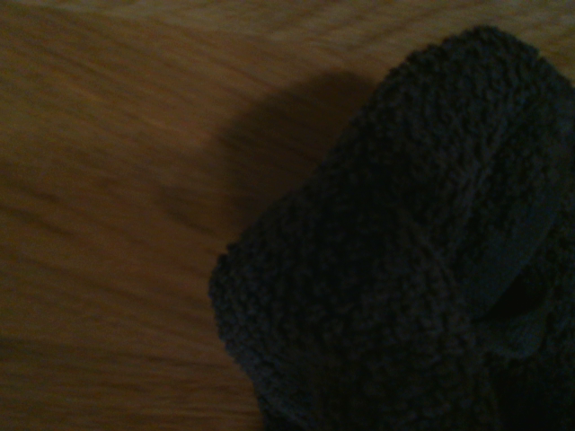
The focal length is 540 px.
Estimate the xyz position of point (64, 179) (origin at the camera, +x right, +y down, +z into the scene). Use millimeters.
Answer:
(-65, -9, 158)

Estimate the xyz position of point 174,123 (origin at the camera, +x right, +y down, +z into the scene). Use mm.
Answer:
(-33, -25, 159)

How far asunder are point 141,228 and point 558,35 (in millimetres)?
136

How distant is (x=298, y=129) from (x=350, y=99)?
1.8cm

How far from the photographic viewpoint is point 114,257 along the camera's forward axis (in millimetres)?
157

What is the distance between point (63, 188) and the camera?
0.16 metres

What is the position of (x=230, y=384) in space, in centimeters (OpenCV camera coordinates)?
(-1.7, 5.0, 15.7)

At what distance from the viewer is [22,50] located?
6.30 inches

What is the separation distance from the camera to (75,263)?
15.7cm

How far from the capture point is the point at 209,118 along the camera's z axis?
0.16 meters

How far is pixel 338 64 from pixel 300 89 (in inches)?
0.54

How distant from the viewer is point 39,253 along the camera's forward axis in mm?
157

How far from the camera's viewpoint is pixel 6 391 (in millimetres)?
154

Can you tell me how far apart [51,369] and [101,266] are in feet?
0.10

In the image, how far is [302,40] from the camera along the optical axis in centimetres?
16.1

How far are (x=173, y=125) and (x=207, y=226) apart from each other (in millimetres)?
31

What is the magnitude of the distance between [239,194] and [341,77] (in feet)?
0.15

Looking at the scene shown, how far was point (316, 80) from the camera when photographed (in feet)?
0.53
